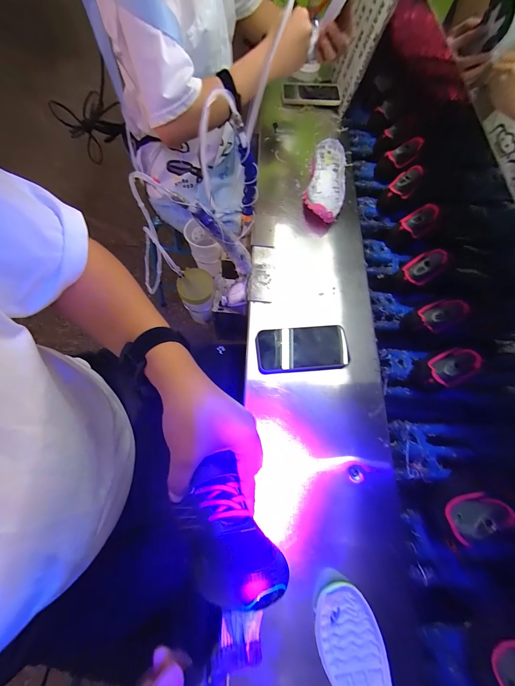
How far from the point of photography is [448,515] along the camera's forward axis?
400 millimetres

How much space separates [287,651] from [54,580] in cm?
105.7

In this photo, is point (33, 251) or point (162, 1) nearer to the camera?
point (33, 251)

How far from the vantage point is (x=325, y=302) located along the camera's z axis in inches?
21.10

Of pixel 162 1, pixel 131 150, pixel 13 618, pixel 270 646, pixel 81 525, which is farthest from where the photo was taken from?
pixel 270 646

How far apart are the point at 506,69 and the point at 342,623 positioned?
94.9 cm

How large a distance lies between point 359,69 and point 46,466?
1.053m

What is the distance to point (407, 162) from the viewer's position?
2.279ft

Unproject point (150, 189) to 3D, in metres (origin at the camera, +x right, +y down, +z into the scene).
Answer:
(-0.295, -0.424, 0.740)

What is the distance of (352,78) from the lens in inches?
29.45

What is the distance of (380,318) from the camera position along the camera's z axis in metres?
0.580

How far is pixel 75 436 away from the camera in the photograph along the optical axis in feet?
0.943

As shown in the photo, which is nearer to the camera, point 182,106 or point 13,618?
point 13,618

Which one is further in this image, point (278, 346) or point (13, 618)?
point (278, 346)

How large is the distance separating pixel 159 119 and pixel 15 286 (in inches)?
17.07

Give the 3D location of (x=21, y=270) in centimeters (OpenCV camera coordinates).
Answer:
(-20.0, -6.1, 22.8)

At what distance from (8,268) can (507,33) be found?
2.917ft

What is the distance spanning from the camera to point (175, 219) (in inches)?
32.32

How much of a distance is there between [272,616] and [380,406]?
1.035 meters

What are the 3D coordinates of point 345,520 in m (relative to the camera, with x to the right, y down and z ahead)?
(0.290, 0.586, 0.884)

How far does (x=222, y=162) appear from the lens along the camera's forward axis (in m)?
0.756

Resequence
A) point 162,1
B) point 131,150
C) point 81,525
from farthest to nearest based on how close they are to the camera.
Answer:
point 131,150
point 162,1
point 81,525

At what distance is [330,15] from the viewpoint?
1.671ft
